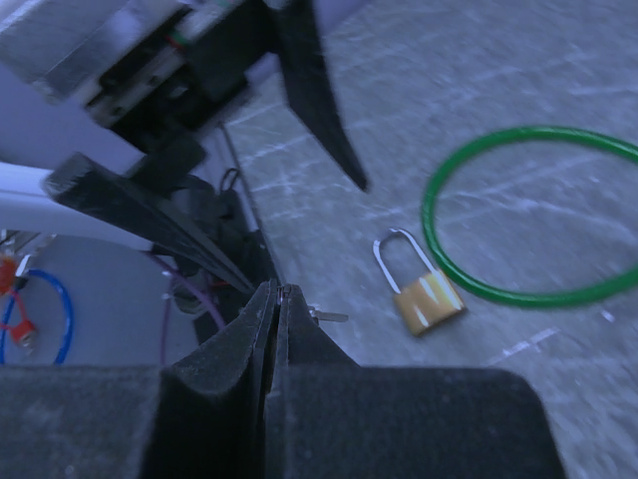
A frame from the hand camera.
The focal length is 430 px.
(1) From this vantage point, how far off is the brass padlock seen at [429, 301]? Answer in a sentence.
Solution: The depth of the brass padlock seen at [429, 301] is 42 centimeters.
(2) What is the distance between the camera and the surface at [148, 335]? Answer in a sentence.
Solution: Measured from the camera, the surface at [148, 335] is 57 centimeters away.
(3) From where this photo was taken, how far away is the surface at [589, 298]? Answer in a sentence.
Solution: The camera is separated from the surface at [589, 298] by 37 centimeters.
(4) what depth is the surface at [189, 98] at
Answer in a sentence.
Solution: Along the camera's viewing axis, the surface at [189, 98] is 22 centimeters out.
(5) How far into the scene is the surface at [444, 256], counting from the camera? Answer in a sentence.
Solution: From the viewpoint of this photo, the surface at [444, 256] is 44 centimeters away.
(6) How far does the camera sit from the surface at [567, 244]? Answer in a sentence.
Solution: Along the camera's viewing axis, the surface at [567, 244] is 40 centimeters out.
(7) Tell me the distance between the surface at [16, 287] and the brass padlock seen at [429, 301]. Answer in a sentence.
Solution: The real-world distance between the surface at [16, 287] and the brass padlock seen at [429, 301] is approximately 72 centimeters.
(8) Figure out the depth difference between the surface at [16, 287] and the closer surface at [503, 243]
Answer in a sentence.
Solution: Relative to the camera, the surface at [16, 287] is deeper than the surface at [503, 243] by 31 centimeters.
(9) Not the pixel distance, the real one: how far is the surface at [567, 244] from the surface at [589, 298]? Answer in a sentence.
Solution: Measured in 3D, the distance from the surface at [567, 244] to the surface at [589, 298] is 5 centimeters.
